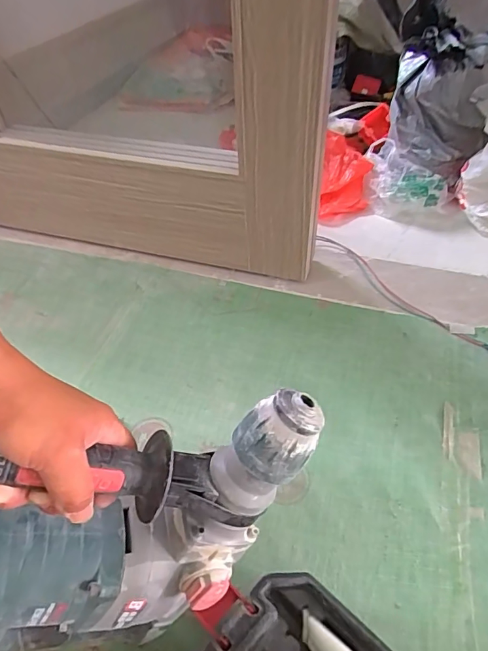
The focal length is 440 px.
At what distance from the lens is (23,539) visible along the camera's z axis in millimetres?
330

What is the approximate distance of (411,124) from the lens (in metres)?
1.010

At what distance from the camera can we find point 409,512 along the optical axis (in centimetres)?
57.2

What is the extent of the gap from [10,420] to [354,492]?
0.473 metres

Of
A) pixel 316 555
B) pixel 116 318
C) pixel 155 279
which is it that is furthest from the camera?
pixel 155 279

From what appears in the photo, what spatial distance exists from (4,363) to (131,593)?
0.209m

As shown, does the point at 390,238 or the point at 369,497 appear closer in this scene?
the point at 369,497

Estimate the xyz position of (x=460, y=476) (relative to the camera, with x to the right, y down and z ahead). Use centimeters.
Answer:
(29.8, 20.7, 59.9)

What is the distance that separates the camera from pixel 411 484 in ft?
1.961

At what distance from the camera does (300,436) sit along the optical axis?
1.021 feet

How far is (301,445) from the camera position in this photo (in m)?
0.313

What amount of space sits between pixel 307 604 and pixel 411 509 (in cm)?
19.3

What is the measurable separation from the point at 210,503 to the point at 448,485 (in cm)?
40.6

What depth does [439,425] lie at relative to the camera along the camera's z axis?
0.655 metres

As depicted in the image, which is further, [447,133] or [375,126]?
[375,126]

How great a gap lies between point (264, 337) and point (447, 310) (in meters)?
0.348

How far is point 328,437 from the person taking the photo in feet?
2.126

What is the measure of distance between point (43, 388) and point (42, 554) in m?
0.141

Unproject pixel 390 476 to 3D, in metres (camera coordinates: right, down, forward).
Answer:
(0.205, 0.210, 0.608)

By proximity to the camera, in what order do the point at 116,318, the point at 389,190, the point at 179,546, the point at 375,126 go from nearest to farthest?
1. the point at 179,546
2. the point at 116,318
3. the point at 389,190
4. the point at 375,126

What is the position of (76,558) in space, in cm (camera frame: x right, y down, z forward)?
(-12.9, 17.8, 34.0)

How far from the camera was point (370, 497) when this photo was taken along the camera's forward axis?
23.21 inches

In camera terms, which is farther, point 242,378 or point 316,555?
point 242,378
